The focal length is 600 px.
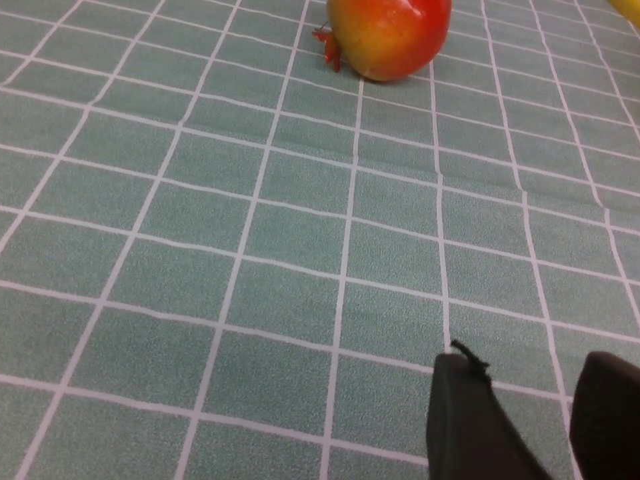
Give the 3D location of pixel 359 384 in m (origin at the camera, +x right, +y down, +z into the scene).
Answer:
(0.015, 0.056, 0.232)

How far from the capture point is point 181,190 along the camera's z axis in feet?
0.93

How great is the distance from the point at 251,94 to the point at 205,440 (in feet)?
0.70

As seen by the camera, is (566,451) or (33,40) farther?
(33,40)

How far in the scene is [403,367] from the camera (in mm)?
242

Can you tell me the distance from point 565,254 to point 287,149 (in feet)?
0.50

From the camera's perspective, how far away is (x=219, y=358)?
0.23 m

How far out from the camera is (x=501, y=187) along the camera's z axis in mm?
341

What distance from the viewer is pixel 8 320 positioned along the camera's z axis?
8.59 inches

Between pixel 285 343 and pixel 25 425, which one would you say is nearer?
pixel 25 425

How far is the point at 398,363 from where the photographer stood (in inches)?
9.58

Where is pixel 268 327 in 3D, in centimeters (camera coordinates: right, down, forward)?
(-2.1, 3.5, 24.1)

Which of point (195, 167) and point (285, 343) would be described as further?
point (195, 167)

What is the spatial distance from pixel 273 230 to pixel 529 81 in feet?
0.84

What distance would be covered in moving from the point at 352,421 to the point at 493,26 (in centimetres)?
37.8

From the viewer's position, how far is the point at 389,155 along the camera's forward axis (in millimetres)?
340

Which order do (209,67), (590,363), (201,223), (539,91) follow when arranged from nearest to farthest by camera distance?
(590,363) < (201,223) < (209,67) < (539,91)

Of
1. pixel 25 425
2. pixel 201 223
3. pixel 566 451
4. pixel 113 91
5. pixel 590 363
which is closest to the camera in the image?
pixel 590 363

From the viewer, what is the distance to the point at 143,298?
0.24m

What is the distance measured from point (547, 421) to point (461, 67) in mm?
271

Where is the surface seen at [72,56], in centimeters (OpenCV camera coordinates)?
(-14.1, -10.5, 34.1)

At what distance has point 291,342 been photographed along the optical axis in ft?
0.78

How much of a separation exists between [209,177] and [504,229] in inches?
6.05
